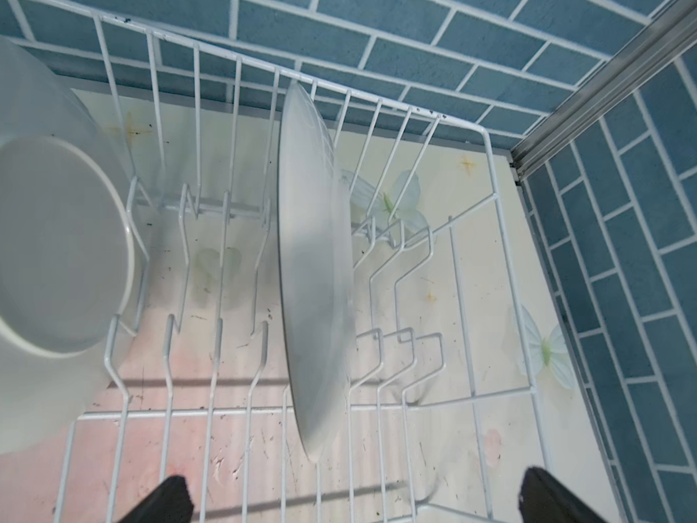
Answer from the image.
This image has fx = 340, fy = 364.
**Must the end effector translate rightward to align with the dish rack near (405, 354)? Format: JSON**
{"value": true}

**What's the along-axis gap between the gripper tips and the dish rack near (405, 354) (meters)? Format: JSON**
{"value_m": 0.209}

